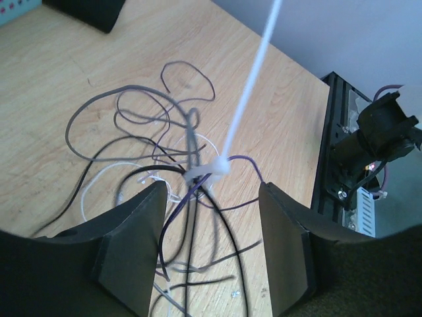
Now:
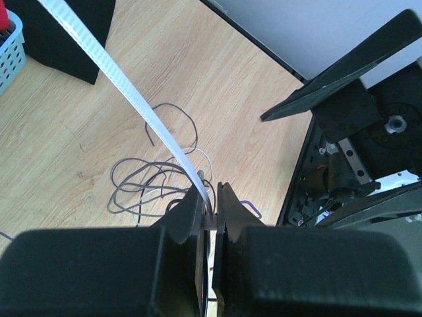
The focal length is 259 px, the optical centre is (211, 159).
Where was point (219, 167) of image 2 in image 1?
[241, 128]
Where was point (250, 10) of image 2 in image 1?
[254, 13]
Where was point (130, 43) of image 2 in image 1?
[146, 13]
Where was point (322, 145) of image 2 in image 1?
[344, 125]
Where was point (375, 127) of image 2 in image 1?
out of view
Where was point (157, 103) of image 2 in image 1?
[173, 60]
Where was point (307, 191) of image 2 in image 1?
[341, 161]
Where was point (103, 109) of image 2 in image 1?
[116, 55]
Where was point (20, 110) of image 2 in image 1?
[27, 39]
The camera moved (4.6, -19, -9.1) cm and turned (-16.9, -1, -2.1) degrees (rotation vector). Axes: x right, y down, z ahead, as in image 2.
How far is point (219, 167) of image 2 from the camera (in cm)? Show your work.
Same point in image 1: (241, 128)
Lens distortion: small
Without the rotation = (241, 128) rotated by (16.9, 1, 2.1) degrees = (251, 46)
Disparity in y = 46 - 167 = -121 px
Pixels from centre = 46 - 159 = -113 px
Depth = (focal length × move down - pixels from centre × move ahead) / disparity = (259 × (-19) - (-113) × (-9.1)) / (-121) = (-4921 - 1028.3) / (-121) = -5949.3 / (-121) = 49.2 cm
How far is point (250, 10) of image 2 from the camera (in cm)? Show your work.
Same point in image 1: (254, 13)
Lens distortion: small
Without the rotation = (254, 13) rotated by (16.9, 1, 2.1) degrees = (279, -111)
Disparity in y = -111 - 10 = -121 px
Pixels from centre = -111 - 159 = -270 px
Depth = (focal length × move down - pixels from centre × move ahead) / disparity = (259 × (-19) - (-270) × (-9.1)) / (-121) = (-4921 - 2457) / (-121) = -7378 / (-121) = 61.0 cm
